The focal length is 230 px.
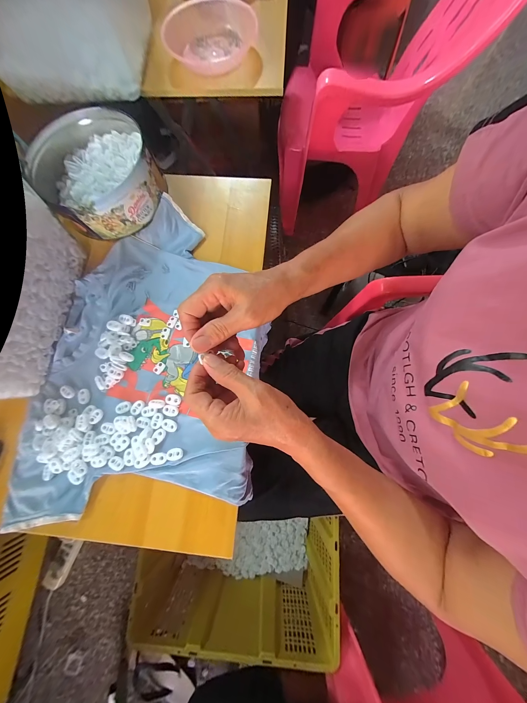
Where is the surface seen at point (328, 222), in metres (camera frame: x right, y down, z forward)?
(0.280, -0.551, 0.972)

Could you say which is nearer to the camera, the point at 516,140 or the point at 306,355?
the point at 516,140

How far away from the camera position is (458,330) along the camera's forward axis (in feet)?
0.615

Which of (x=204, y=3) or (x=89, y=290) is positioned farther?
(x=204, y=3)

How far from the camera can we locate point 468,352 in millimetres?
182

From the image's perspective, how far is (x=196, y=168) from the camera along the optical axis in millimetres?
991

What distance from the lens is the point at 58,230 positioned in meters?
0.333

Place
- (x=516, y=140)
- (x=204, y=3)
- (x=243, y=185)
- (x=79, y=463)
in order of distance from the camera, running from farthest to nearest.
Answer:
(x=204, y=3)
(x=243, y=185)
(x=79, y=463)
(x=516, y=140)

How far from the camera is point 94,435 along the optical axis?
32.4 cm

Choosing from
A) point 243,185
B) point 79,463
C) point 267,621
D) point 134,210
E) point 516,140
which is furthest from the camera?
point 267,621

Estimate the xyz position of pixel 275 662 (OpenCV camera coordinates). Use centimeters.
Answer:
(2.5, 66.8, 48.8)

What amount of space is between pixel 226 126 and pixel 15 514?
1.201 metres

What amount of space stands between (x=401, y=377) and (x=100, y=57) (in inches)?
30.48

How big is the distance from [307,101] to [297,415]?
3.316 feet

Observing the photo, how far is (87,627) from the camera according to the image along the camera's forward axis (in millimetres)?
705

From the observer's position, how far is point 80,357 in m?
0.350

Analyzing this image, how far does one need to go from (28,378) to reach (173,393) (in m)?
0.198

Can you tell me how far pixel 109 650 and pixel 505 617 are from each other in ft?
3.505

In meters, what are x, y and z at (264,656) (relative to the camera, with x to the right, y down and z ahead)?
(0.002, 0.655, 0.488)

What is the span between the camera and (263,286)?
0.220 metres

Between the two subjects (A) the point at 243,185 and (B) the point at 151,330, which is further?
(A) the point at 243,185

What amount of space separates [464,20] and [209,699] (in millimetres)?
1599

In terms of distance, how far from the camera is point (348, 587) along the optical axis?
75.7 centimetres
